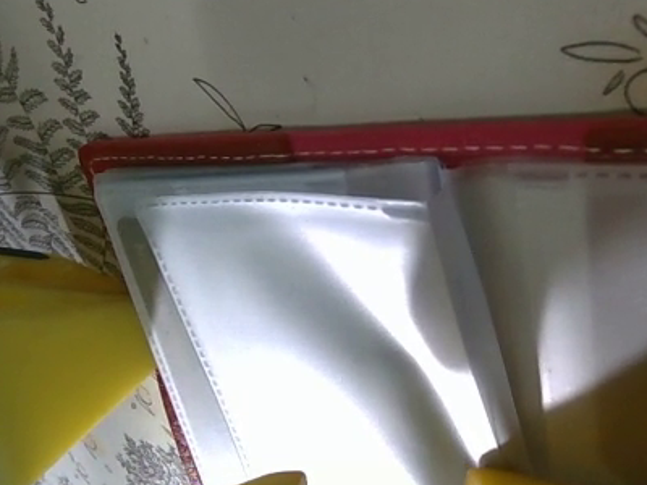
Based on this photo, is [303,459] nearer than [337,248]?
No

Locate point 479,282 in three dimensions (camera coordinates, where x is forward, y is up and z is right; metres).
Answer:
(0.081, -0.005, 0.020)

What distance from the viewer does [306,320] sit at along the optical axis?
10.2 centimetres

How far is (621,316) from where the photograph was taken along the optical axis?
0.070 m

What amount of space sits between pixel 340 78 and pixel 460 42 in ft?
0.060

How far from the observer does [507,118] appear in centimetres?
7.0

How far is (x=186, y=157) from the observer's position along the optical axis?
0.361 ft

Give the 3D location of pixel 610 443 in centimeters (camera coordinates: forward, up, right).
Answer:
(7.8, -2.6, 3.7)

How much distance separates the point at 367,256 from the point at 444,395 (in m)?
0.024

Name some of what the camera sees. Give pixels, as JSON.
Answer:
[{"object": "clear sleeve", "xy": [316, 293]}]

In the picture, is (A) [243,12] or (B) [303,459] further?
(B) [303,459]

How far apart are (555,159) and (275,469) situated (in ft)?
0.292

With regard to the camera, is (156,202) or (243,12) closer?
(243,12)

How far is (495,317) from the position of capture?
82 mm

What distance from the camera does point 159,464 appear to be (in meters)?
0.181

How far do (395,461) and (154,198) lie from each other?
61mm

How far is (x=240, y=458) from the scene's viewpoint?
0.135m

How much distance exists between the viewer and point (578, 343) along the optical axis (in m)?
0.075
